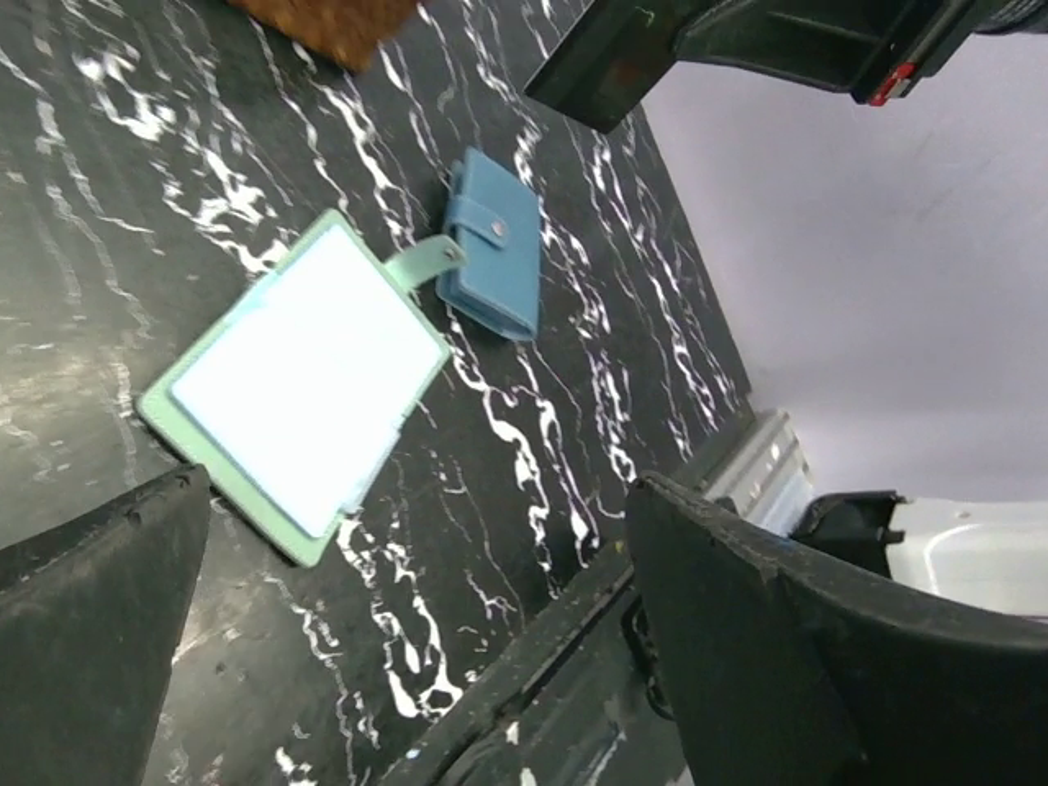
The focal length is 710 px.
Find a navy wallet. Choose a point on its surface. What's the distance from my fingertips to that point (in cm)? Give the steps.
Where the fingertips would meet: at (414, 484), depth ≈ 14.9 cm
Navy wallet: at (488, 287), depth ≈ 42.0 cm
Forward = object depth - fingertip depth = 42.0 - 14.9 = 27.1 cm
Right of the fingertips ≈ 4.0 cm
Down from the fingertips ≈ -8.4 cm
Distance = √(forward² + right² + down²) = √(27.1² + 4.0² + (-8.4)²) = 28.7 cm
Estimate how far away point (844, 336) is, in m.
0.67
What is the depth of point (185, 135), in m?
0.33
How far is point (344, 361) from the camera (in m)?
0.35
